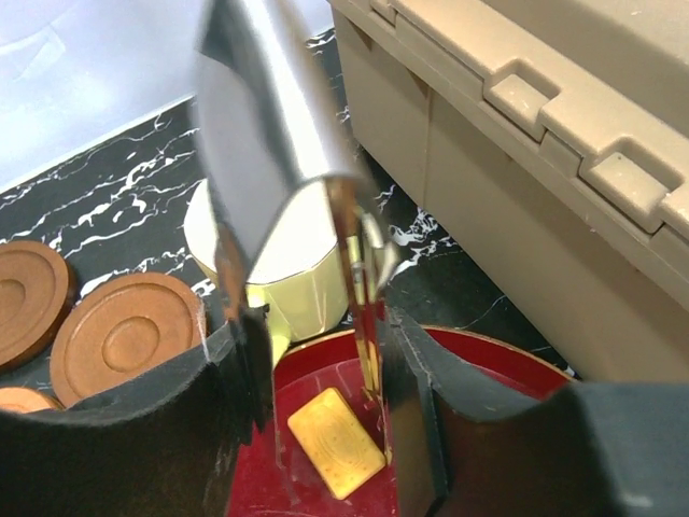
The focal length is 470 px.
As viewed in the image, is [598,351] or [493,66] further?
[598,351]

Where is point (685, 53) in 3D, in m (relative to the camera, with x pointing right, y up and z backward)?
(0.095, 0.057, -0.129)

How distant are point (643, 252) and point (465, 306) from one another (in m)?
0.17

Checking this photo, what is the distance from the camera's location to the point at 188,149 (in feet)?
1.39

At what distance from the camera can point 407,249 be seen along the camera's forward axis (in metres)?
0.35

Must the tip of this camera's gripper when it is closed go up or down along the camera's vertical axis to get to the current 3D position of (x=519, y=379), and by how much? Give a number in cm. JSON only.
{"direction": "down", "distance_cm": 5.4}

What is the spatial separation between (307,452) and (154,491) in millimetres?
225

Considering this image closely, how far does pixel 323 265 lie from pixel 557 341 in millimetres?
158

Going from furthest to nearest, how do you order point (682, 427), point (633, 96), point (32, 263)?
point (32, 263) → point (633, 96) → point (682, 427)

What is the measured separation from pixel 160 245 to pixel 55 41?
21.4 cm

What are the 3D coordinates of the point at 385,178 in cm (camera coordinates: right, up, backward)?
(3.4, 6.6, -38.4)

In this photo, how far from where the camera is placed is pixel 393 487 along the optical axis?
0.859ft

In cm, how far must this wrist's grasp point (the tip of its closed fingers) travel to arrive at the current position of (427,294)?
19.1

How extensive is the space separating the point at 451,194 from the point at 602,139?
5.99 inches

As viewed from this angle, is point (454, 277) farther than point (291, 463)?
Yes

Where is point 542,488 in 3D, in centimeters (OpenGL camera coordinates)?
(1.7, -1.9, -3.9)

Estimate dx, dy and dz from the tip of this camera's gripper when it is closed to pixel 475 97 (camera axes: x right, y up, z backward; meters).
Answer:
(0.059, 0.083, -0.035)

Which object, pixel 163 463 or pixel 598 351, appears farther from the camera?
pixel 598 351

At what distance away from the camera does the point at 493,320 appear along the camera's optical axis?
31.3cm

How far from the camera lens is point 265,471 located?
0.27 metres

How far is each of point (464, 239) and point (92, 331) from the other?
0.876 ft

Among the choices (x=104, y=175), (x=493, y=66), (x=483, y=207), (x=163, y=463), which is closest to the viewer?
(x=163, y=463)

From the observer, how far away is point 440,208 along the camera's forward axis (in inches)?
12.77

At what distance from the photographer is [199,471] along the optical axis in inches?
3.07

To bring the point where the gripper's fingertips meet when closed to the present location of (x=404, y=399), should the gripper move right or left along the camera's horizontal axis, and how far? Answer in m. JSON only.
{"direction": "right", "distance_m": 0.019}

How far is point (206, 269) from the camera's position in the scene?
0.23 m

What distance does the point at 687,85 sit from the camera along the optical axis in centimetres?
13.1
